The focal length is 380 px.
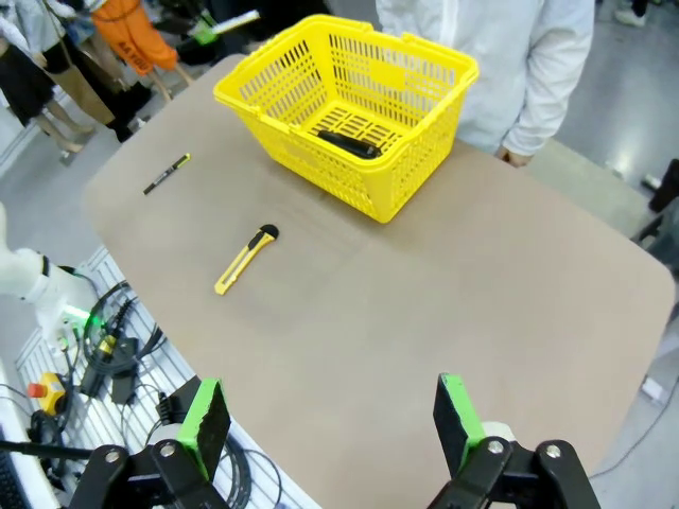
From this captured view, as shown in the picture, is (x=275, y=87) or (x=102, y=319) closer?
(x=275, y=87)

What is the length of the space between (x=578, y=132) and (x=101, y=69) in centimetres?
302.0

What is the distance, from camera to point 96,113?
6.797ft

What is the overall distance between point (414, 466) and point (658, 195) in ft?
5.95

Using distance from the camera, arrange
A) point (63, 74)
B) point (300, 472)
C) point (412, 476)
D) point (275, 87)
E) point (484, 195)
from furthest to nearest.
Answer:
point (63, 74), point (275, 87), point (484, 195), point (300, 472), point (412, 476)

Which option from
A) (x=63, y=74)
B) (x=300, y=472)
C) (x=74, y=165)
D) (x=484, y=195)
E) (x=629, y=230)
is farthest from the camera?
(x=74, y=165)

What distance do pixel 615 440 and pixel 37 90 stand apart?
358.1 cm

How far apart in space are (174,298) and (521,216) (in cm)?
59.0

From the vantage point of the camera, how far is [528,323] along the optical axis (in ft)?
1.59

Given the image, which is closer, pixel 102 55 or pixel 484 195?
pixel 484 195

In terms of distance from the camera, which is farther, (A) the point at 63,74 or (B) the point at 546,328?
(A) the point at 63,74

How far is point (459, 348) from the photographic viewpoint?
1.618 ft

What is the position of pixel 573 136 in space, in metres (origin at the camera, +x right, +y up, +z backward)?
(1.251, 0.681, -1.721)

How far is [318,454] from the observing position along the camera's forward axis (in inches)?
18.40

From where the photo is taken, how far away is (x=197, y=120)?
840mm

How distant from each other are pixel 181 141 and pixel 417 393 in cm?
73.3

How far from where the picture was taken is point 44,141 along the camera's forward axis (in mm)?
2939

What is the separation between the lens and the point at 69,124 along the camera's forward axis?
8.024 ft

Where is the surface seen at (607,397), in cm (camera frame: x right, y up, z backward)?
(36.6, -18.2, -41.4)

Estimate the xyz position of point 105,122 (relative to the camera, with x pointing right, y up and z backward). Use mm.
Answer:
(-1582, 955, -2154)

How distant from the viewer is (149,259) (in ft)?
2.22

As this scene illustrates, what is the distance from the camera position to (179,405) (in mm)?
675

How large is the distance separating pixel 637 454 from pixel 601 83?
6.955ft
